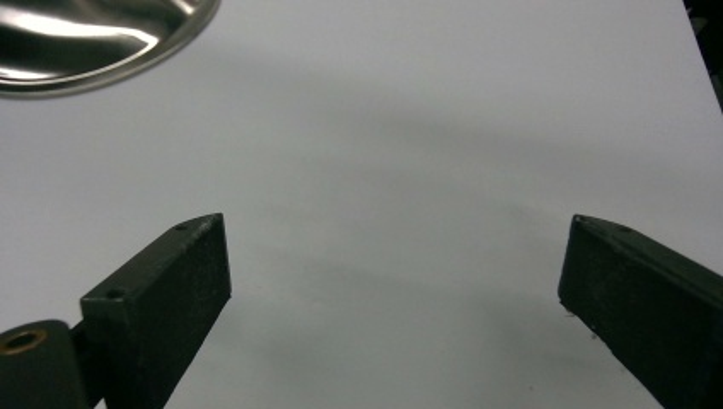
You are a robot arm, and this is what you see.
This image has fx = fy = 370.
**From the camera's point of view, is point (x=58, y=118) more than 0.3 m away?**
No.

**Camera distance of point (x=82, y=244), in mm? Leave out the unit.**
129

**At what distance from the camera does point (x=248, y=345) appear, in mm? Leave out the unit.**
111

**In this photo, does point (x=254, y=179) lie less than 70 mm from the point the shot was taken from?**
No.

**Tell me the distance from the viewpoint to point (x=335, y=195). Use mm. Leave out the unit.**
137

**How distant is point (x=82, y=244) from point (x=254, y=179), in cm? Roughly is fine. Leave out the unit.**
6

